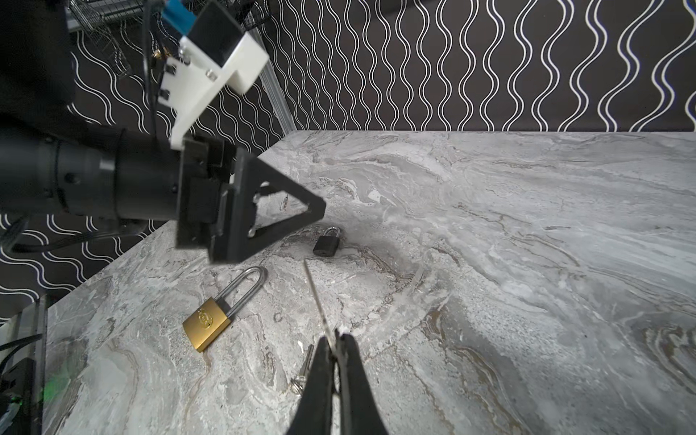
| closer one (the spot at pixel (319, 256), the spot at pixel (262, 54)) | spot at pixel (262, 54) |
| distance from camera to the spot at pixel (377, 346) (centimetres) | 24 |
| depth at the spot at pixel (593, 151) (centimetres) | 34 |
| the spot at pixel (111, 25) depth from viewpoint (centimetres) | 51 |
